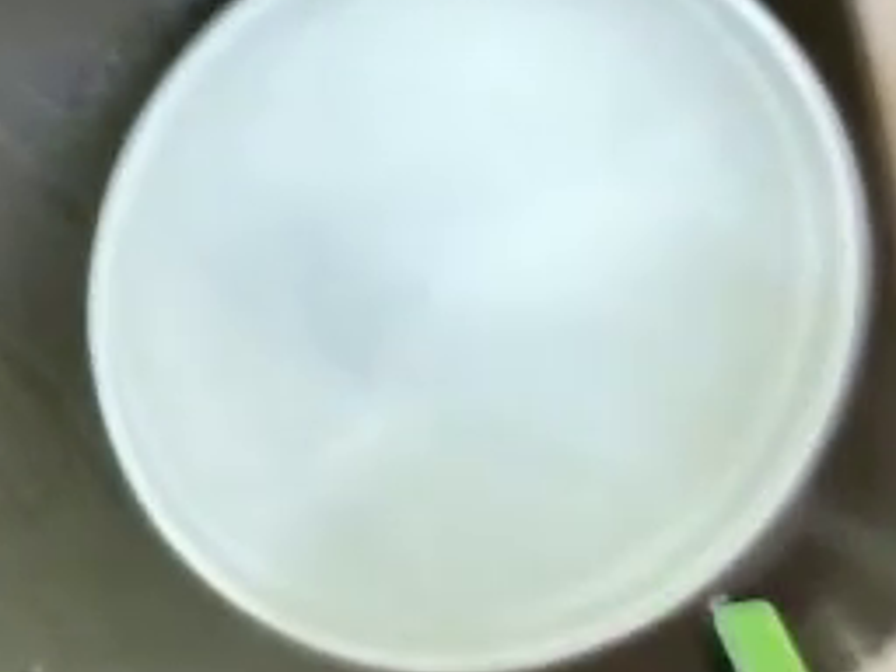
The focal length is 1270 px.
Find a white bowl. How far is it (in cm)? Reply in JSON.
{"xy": [481, 271], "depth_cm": 22.6}
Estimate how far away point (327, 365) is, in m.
0.220
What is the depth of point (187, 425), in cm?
19.0
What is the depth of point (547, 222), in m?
0.224
